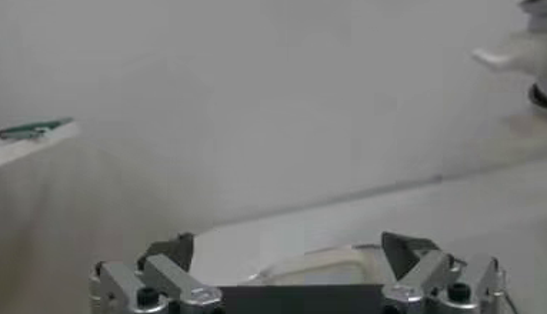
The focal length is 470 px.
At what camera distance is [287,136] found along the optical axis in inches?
26.58

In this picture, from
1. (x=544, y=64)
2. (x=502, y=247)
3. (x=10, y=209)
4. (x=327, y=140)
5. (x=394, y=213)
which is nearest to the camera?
(x=544, y=64)

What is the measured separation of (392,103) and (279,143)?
0.549ft

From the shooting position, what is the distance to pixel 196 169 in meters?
0.71

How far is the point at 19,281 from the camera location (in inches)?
31.56

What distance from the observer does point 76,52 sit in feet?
2.25

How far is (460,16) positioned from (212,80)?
0.35m

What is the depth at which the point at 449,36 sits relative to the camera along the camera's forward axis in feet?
2.00

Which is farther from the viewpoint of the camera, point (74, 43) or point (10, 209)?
point (10, 209)

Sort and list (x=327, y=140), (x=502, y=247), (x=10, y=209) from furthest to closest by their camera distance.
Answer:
1. (x=10, y=209)
2. (x=327, y=140)
3. (x=502, y=247)

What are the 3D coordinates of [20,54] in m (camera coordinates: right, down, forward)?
(-0.388, -0.156, 0.699)

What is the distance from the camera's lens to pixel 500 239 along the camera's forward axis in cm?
46.8

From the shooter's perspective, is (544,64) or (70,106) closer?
(544,64)

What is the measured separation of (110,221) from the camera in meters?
0.75

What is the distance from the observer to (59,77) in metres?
0.70

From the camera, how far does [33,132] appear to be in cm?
50.9

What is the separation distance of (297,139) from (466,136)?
0.23 metres

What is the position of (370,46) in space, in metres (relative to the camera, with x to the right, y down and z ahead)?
(0.130, -0.149, 0.628)

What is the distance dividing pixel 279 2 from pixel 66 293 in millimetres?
590

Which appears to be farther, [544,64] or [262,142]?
[262,142]

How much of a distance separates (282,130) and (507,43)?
0.38 m

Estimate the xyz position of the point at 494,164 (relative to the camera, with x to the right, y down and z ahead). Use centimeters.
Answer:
(30.1, 1.0, 64.4)

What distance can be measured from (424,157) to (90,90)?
49.9 cm
